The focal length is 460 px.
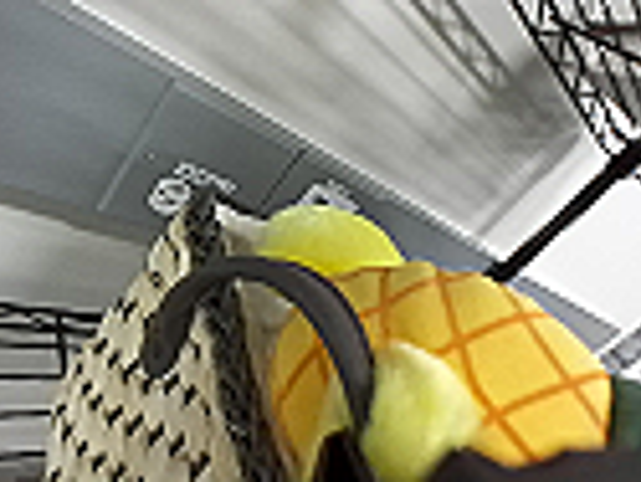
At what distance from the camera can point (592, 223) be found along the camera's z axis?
83.4 cm

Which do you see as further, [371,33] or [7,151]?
[371,33]

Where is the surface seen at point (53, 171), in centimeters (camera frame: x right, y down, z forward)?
(-18.7, -4.9, 31.3)

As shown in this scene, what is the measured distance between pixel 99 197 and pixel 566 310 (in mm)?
918

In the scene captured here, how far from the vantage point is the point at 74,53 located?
275mm

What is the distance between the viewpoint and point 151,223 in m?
0.379

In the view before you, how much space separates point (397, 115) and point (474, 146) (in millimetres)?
144

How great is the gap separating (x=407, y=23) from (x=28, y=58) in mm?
314

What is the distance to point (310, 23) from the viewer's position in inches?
15.08

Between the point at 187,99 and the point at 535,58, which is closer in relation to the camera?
the point at 187,99

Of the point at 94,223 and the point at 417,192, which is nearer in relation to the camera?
the point at 94,223

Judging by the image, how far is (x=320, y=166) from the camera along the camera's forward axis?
0.426 m

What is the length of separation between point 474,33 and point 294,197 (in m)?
0.248

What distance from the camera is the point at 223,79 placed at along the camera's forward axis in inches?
14.93

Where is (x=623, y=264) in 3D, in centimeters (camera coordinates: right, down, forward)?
(66.3, 5.1, 103.9)

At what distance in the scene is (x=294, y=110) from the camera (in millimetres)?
432

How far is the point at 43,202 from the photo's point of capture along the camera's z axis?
374 millimetres
